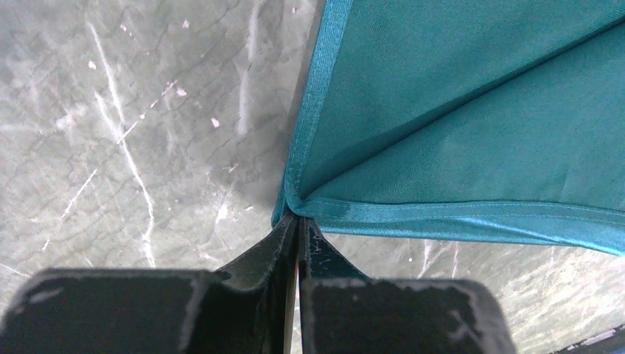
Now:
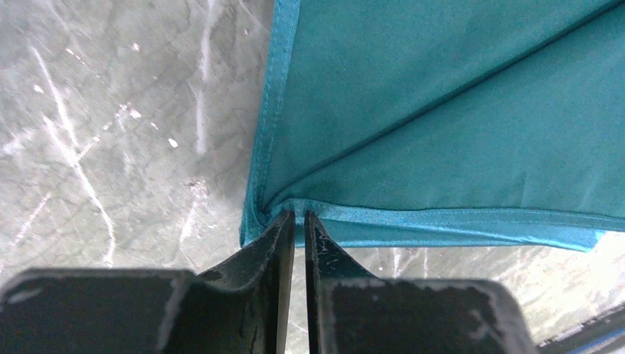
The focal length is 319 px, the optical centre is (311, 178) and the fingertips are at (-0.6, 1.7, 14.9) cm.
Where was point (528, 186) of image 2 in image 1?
[569, 179]
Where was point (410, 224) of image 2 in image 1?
[443, 216]
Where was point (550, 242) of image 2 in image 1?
[586, 243]
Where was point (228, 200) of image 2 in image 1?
[265, 182]
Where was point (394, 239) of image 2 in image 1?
[426, 230]
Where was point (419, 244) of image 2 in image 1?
[449, 237]
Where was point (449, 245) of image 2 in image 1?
[480, 240]
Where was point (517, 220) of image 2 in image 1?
[554, 215]
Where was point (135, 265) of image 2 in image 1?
[170, 245]
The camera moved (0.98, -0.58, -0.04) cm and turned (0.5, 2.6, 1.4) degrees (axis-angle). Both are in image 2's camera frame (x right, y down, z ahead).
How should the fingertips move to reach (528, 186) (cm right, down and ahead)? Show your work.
Same point in image 1: (569, 179)
Lens distortion: small
Corrected for the turn = (569, 179) rotated by (-0.5, -2.6, -1.4) degrees = (546, 176)
Disparity in x = 546 − 528 = 18 px
Pixels from centre = 546 − 311 = 235 px
Depth = (focal length × move right − pixels from centre × move ahead) / disparity = (319 × 0.98 − 235 × (-0.04)) / 18 = (312.62 − (-9.4)) / 18 = 322.02 / 18 = 17.9 cm
Right of the camera = (x − centre x) × depth / focal length = (528 − 311) × 17.9 / 319 = 12.2 cm
Down from the camera = (y − centre y) × depth / focal length = (186 − 178) × 17.9 / 319 = 0.4 cm
Offset = (right, down, depth) − fingertips = (12.2, 0.4, 17.9) − (-0.6, 1.7, 14.9) = (12.8, -1.3, 3.0) cm
Between the fingers? no
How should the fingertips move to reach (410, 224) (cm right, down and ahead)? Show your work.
Same point in image 1: (443, 216)
Lens distortion: small, but the shift is too small to rely on once the turn is undone
Estimated depth ≈ 16.2 cm
Right of the camera = (x − centre x) × depth / focal length = (410 − 311) × 16.2 / 319 = 5.0 cm
Down from the camera = (y − centre y) × depth / focal length = (224 − 178) × 16.2 / 319 = 2.3 cm
Offset = (right, down, depth) − fingertips = (5.0, 2.3, 16.2) − (-0.6, 1.7, 14.9) = (5.6, 0.6, 1.3) cm
Between the fingers? no
